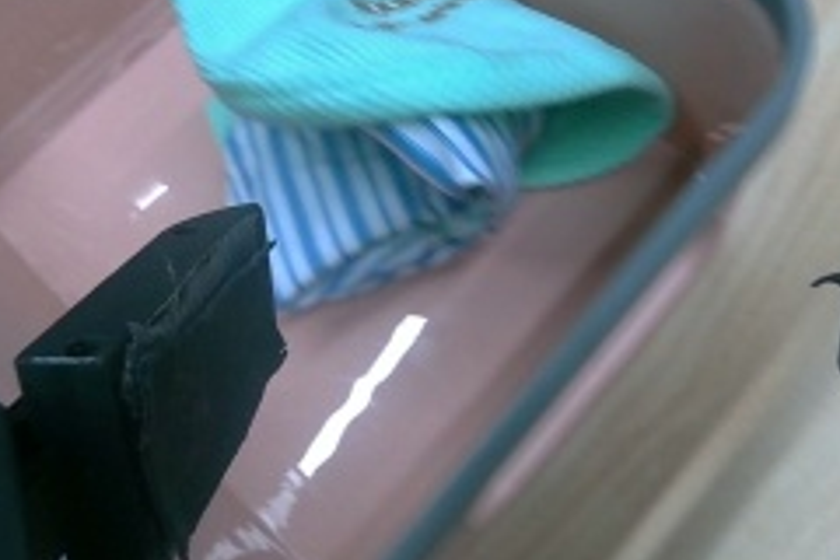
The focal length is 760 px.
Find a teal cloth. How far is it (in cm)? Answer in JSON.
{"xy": [341, 40], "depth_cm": 19.7}
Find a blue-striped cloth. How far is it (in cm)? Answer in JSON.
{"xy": [383, 197], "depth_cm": 22.5}
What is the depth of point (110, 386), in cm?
6.8
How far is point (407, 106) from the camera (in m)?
0.189
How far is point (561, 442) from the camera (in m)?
0.214
